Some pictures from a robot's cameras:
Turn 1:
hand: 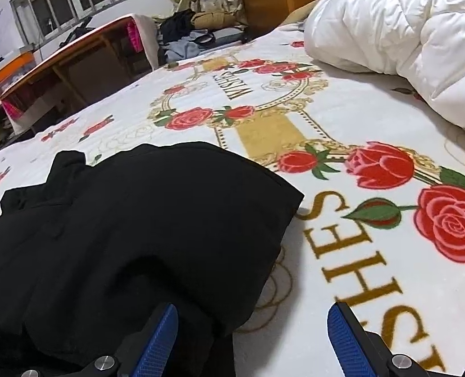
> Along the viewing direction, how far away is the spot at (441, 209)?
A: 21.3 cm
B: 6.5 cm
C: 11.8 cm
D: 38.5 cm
A: 21.3 cm
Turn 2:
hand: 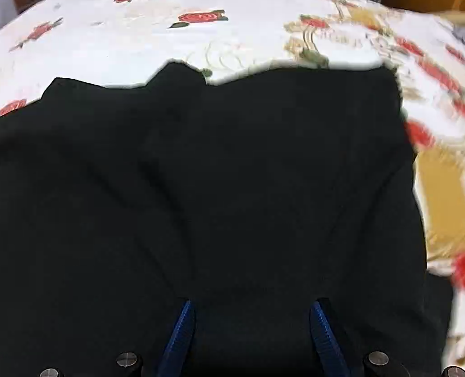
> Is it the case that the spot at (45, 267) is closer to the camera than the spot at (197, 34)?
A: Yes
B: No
A: Yes
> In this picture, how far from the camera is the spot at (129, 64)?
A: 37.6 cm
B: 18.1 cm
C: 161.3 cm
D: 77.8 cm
A: 37.6 cm
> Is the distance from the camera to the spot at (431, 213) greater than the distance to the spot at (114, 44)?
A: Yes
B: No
B: No
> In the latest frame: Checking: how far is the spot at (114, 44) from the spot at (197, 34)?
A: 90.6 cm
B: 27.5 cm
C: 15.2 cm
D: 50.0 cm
C: 15.2 cm
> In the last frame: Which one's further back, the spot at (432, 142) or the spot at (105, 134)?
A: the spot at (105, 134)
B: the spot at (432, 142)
B: the spot at (432, 142)
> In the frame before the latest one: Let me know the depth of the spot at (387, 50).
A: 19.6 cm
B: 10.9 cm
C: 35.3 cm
C: 35.3 cm
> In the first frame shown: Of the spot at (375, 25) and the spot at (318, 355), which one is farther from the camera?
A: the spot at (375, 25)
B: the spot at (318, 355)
A: the spot at (375, 25)
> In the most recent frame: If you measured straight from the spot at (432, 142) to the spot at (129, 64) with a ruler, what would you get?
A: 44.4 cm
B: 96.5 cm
A: 44.4 cm
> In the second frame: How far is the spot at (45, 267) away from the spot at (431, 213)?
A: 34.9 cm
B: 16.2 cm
A: 34.9 cm
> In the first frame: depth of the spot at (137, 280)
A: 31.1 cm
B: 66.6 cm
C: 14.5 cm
C: 14.5 cm
